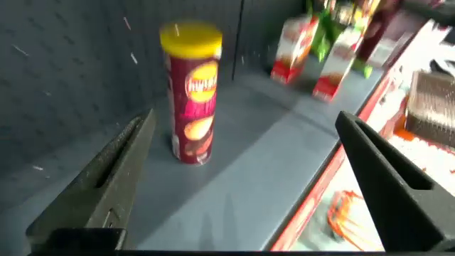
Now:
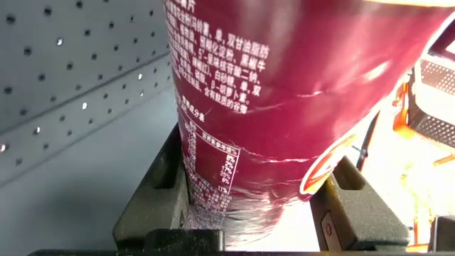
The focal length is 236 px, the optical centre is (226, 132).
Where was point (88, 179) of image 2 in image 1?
[159, 145]
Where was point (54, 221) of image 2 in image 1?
[144, 163]
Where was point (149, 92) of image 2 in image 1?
hidden
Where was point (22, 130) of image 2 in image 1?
[129, 117]
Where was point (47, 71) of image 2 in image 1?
[144, 86]
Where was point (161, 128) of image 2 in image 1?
hidden
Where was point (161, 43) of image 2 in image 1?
hidden
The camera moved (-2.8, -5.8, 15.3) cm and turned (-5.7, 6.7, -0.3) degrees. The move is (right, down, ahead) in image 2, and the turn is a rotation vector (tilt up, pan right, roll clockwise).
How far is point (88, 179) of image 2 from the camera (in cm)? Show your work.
Same point in image 1: (159, 145)
Lens distortion: small
With the camera's turn undone = (159, 145) rotated by (5.7, -6.7, 0.3) degrees = (128, 121)
Disparity in y = 121 - 179 = -58 px
Pixels from centre = 121 - 132 = -11 px
Depth = (focal length · move down - pixels from centre · move ahead) / disparity = (236 · (-5.8) - (-11) · 15.3) / (-58) = (-1368.8 - (-168.3)) / (-58) = -1200.5 / (-58) = 20.7 cm
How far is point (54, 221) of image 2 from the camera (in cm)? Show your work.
Same point in image 1: (144, 163)
Lens distortion: small
With the camera's turn undone = (144, 163) rotated by (5.7, -6.7, 0.3) degrees = (112, 140)
Disparity in y = 140 - 221 = -81 px
Pixels from centre = 140 - 132 = 8 px
Depth = (focal length · move down - pixels from centre · move ahead) / disparity = (236 · (-5.8) - 8 · 15.3) / (-81) = (-1368.8 - 122.4) / (-81) = -1491.2 / (-81) = 18.4 cm
